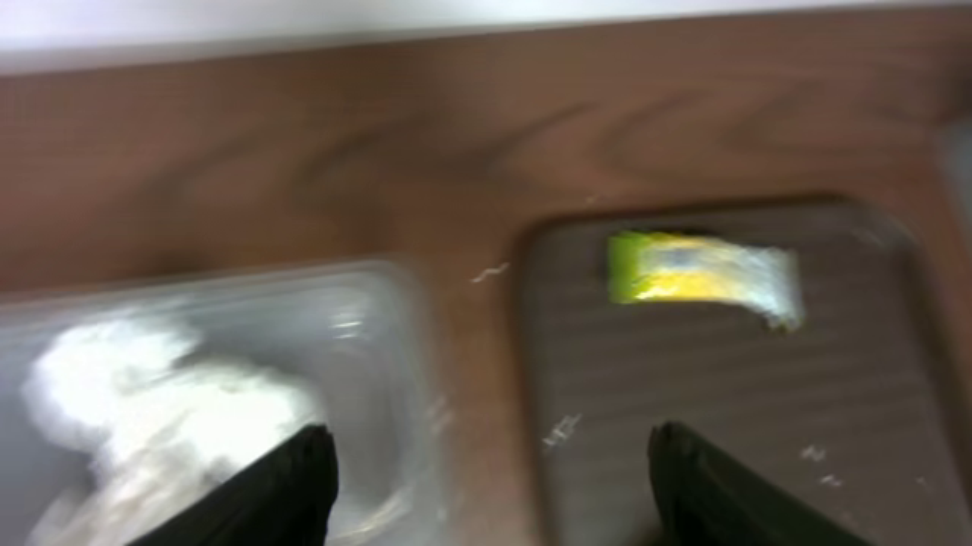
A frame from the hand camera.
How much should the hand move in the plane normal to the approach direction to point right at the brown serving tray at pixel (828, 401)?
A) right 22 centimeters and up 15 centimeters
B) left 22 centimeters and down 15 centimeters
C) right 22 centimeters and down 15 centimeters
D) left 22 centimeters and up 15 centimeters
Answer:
C)
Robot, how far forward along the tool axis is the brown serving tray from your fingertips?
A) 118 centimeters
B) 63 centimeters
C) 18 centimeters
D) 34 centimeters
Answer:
C)
